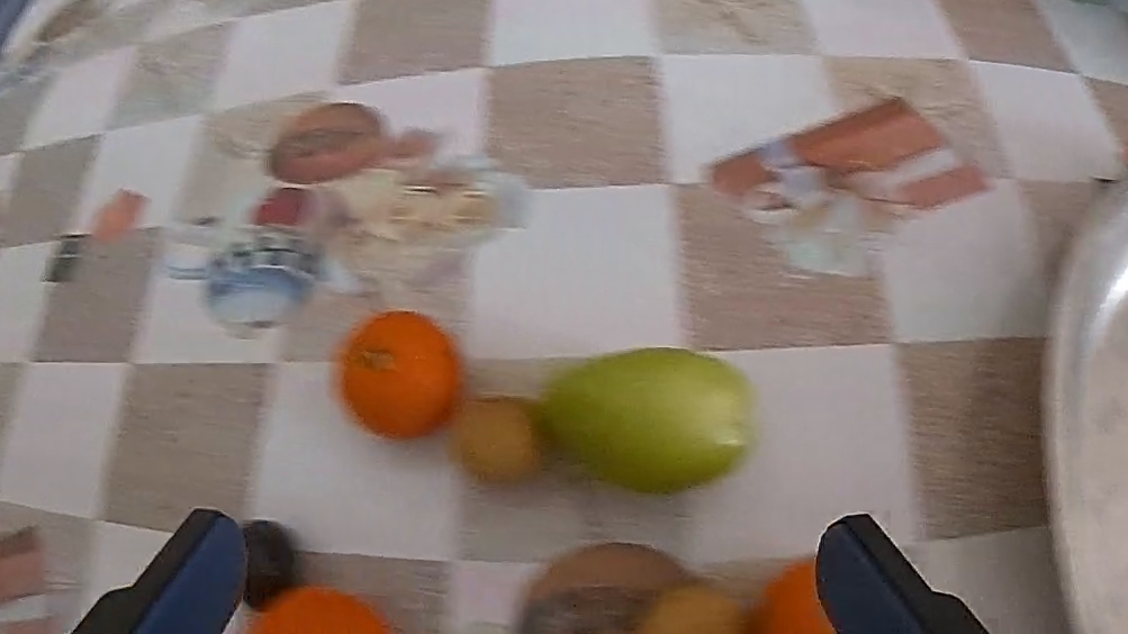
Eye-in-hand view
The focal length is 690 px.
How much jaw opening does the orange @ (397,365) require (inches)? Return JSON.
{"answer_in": 1.4}
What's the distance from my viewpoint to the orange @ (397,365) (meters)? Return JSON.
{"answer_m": 0.183}
